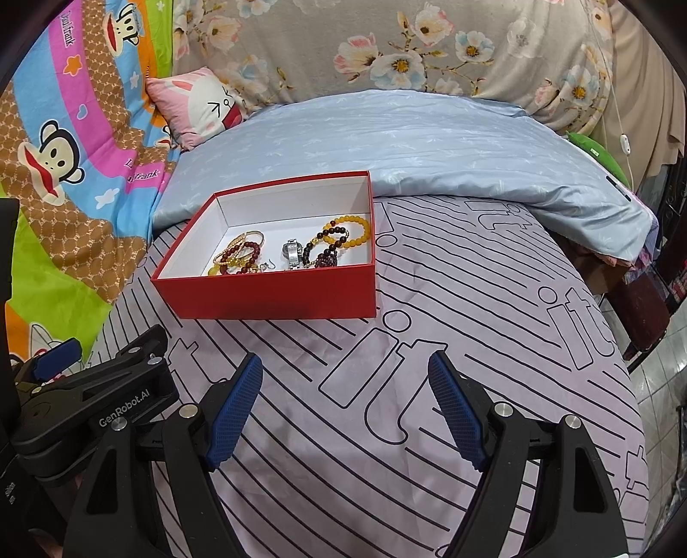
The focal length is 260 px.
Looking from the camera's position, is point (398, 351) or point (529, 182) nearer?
point (398, 351)

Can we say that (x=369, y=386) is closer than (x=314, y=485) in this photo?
No

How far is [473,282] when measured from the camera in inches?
10.12

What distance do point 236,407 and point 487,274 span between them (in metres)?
0.272

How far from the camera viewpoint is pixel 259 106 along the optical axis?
0.910 metres

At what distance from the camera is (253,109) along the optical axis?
0.915 metres

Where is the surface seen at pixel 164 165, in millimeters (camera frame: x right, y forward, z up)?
(-455, 506, 313)

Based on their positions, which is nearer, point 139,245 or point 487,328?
point 487,328

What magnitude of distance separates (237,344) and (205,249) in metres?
0.163

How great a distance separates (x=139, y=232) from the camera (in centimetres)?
38.6

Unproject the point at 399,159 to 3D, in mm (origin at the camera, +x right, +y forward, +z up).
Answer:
(93, 410, 220)

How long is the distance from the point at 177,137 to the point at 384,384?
0.975 meters

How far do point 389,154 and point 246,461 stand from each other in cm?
48.7

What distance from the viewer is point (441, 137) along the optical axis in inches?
19.87

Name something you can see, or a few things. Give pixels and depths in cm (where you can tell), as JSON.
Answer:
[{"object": "watch", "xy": [292, 253], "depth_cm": 29.9}, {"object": "tiled floor", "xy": [661, 386]}]

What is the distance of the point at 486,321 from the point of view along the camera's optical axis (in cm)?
22.3

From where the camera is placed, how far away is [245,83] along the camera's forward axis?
809mm

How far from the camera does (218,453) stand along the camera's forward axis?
0.060 meters
